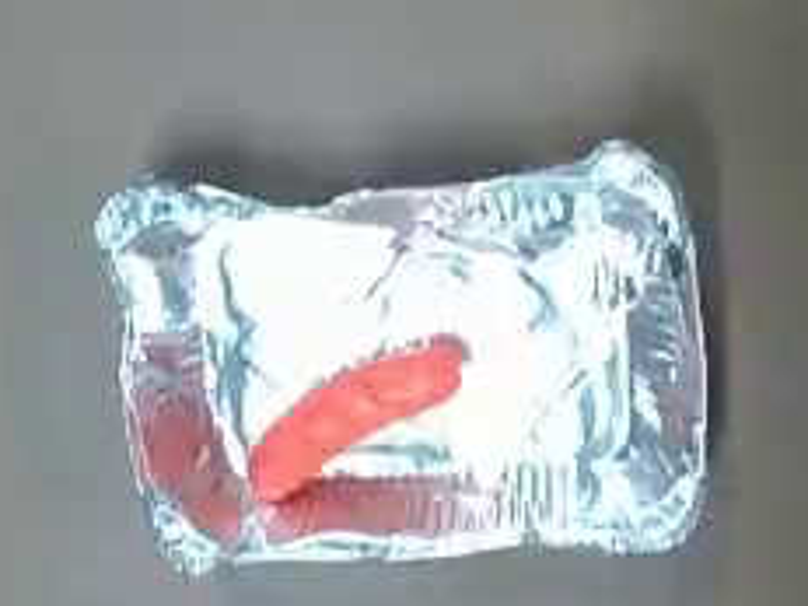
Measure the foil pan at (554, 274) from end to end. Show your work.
Actual size ≈ 23.1 cm
Opposite edges: (119, 383), (702, 343)
Size in the image = sqrt((702 - 119)^2 + (383 - 343)^2) = 584 px
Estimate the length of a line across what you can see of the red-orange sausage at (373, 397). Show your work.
Actual size ≈ 10.2 cm
Opposite edges: (250, 472), (462, 344)
Size in the image = sqrt((462 - 250)^2 + (472 - 344)^2) = 248 px
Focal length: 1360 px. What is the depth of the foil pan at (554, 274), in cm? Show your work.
Distance from the camera = focal length * actual size / size in the image = 1360 * 23.1 / 584 = 53.8 cm
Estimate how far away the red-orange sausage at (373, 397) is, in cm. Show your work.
Distance from the camera = focal length * actual size / size in the image = 1360 * 10.2 / 248 = 55.9 cm
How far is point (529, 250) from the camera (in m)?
0.54
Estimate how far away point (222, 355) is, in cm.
55.5
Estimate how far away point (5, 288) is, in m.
0.56
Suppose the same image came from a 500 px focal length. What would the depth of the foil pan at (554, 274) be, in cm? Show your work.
Distance from the camera = focal length * actual size / size in the image = 500 * 23.1 / 584 = 19.8 cm
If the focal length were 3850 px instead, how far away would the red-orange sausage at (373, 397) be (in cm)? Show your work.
Distance from the camera = focal length * actual size / size in the image = 3850 * 10.2 / 248 = 158.3 cm
